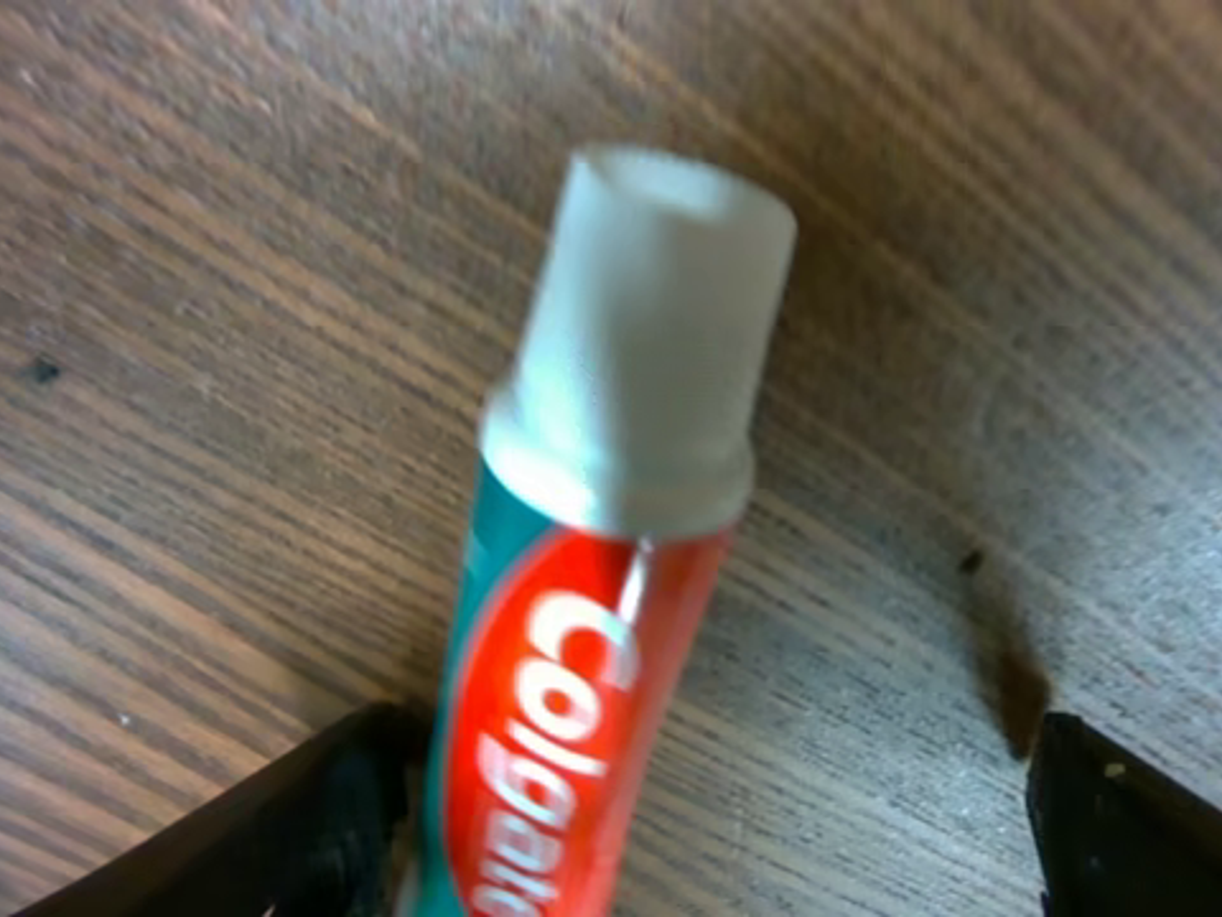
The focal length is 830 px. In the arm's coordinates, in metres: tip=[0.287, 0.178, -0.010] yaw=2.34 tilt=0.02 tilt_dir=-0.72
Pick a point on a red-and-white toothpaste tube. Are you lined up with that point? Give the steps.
Red-and-white toothpaste tube: at (612, 495)
Going straight down, the gripper lands at: (711, 737)
Offset right in the image ≈ -0.007 m
Offset up in the image ≈ 0.040 m
Image right, in the arm's axes = (cos(yaw), sin(yaw)) = (cos(2.34), sin(2.34)) = (-0.696, 0.718)
Image up, in the arm's axes = (-sin(yaw), cos(yaw)) = (-0.718, -0.696)
Move = offset right × image right + offset up × image up = -0.007 × (-0.696, 0.718) + 0.040 × (-0.718, -0.696) = (-0.024, -0.033) m
Goal = tip + move = (0.287, 0.178) + (-0.024, -0.033) = (0.263, 0.145) m
Distance to move = √((-0.024)² + (-0.033)²) = 0.041 m
Lined up (within 0.02 m)? 0.041 ≥ 0.02, so no
